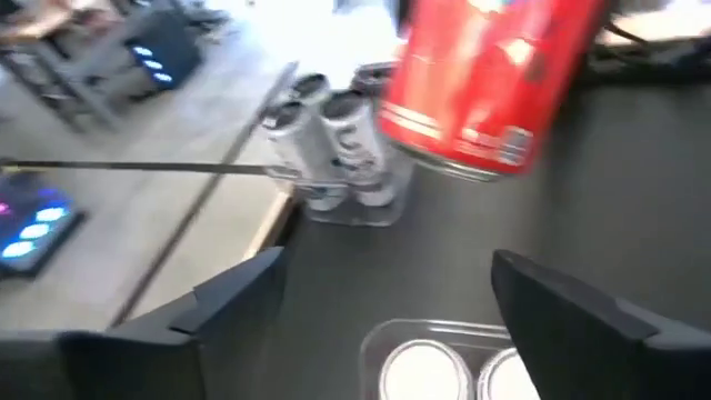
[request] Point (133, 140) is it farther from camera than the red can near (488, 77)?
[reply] yes
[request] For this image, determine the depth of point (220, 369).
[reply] about 6.7 cm
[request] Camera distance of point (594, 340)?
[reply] about 6.6 cm
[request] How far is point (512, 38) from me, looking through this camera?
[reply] about 13.3 cm
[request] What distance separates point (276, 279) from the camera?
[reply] about 9.4 cm
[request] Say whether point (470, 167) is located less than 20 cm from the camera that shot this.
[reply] yes
